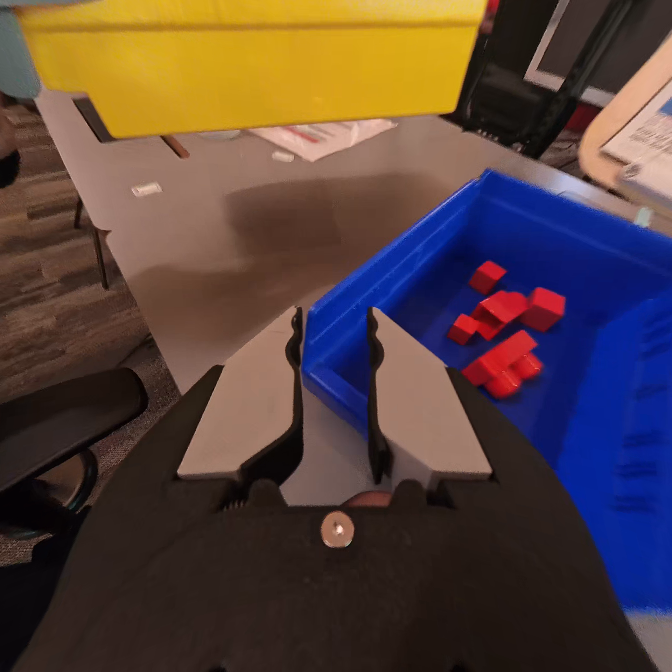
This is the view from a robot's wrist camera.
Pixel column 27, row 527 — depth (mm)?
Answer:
Approx. 351 millimeters.
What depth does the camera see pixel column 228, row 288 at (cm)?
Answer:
Approx. 31.5 centimeters.
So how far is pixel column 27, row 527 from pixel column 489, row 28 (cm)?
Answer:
Approx. 301.2 centimeters.
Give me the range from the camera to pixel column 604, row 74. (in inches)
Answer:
Approx. 22.4 inches.
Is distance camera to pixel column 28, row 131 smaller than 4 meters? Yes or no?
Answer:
Yes.
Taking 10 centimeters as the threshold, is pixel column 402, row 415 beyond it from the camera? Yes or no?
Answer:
No.
